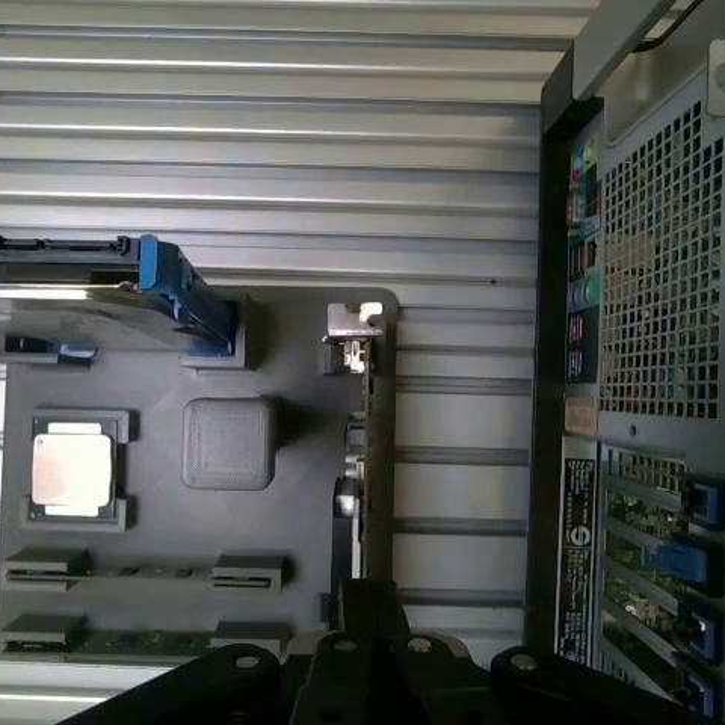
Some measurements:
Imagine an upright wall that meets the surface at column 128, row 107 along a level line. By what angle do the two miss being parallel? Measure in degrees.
approximately 90 deg
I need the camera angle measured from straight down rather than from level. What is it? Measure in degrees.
approximately 4 deg
